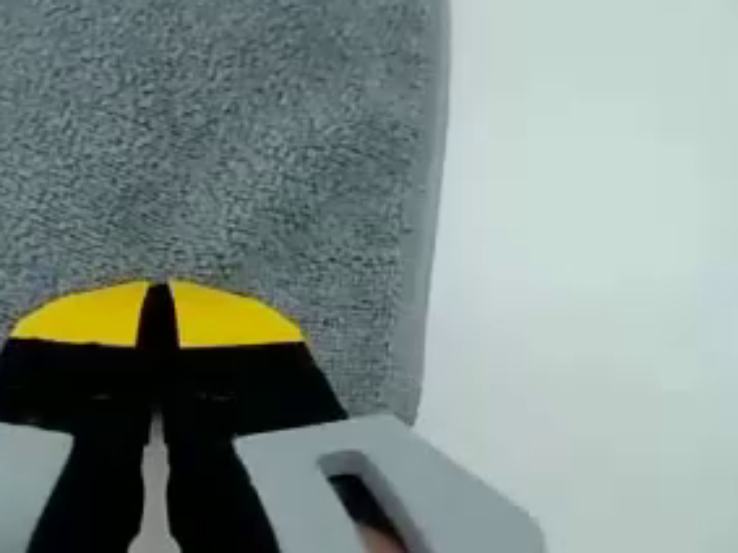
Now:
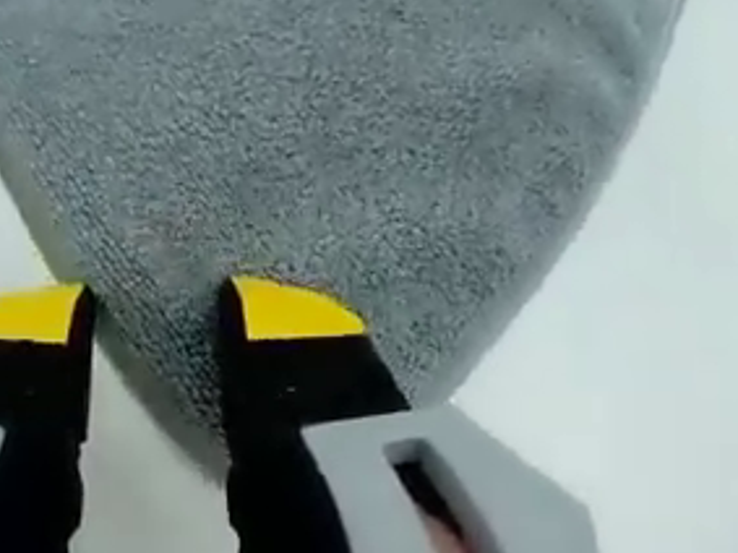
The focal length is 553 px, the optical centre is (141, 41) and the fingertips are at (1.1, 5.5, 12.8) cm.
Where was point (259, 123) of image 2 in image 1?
[108, 152]
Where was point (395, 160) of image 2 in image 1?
[250, 107]
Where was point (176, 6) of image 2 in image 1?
out of view
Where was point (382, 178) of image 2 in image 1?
[248, 130]
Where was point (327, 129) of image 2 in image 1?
[171, 120]
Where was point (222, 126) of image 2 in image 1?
[76, 175]
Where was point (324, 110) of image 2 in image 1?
[159, 105]
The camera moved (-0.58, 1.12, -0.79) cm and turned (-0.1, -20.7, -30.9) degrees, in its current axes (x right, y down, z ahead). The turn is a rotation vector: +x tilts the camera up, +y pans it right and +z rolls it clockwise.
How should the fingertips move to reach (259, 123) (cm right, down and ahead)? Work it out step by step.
Same point in image 1: (108, 152)
Lens distortion: small
Without the rotation = (108, 152) rotated by (0.1, 20.7, 30.9) degrees = (248, 174)
Disparity in y = 174 − 123 = 51 px
Pixels from centre = 174 − 41 = 133 px
Depth = (focal length × move down − pixels from centre × move ahead) / disparity = (553 × 1.12 − 133 × (-0.79)) / 51 = (619.36 − (-105.07)) / 51 = 724.43 / 51 = 14.2 cm
Right of the camera = (x − centre x) × depth / focal length = (259 − 141) × 14.2 / 553 = 3.0 cm
Down from the camera = (y − centre y) × depth / focal length = (123 − 41) × 14.2 / 553 = 2.1 cm
Offset = (right, down, depth) − fingertips = (3.0, 2.1, 14.2) − (1.1, 5.5, 12.8) = (1.9, -3.4, 1.4) cm
Would closing now pinch that exact spot? no
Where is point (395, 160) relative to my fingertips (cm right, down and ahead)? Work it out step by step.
Same point in image 1: (250, 107)
Lens distortion: too large to triangulate
Depth by eye ≈ 13.8 cm
Right of the camera ≈ 7.0 cm
Down from the camera ≈ 3.3 cm
Offset = (right, down, depth) − fingertips = (7.0, 3.3, 13.8) − (1.1, 5.5, 12.8) = (5.9, -2.2, 1.0) cm
Would closing now pinch that exact spot? no
